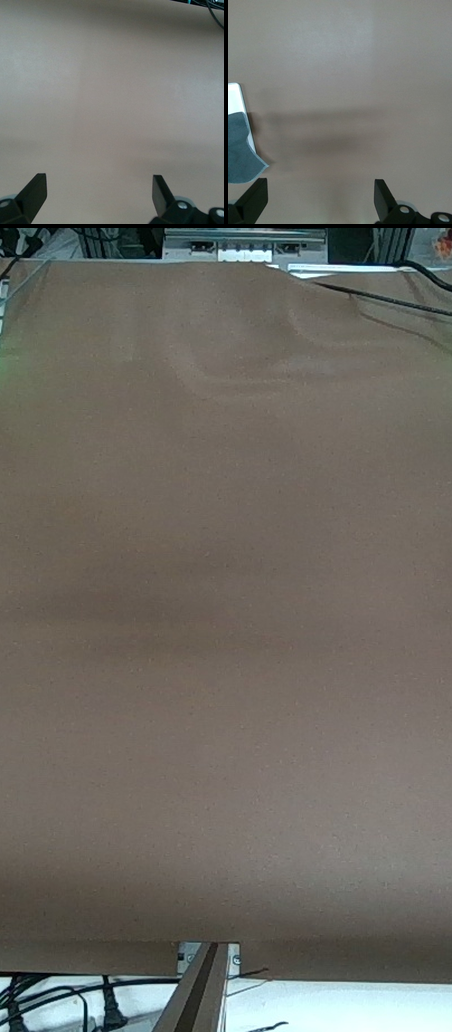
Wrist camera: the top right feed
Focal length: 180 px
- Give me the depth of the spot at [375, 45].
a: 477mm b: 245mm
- a
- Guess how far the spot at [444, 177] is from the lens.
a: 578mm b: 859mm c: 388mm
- a
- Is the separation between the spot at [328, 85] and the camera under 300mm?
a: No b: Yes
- a
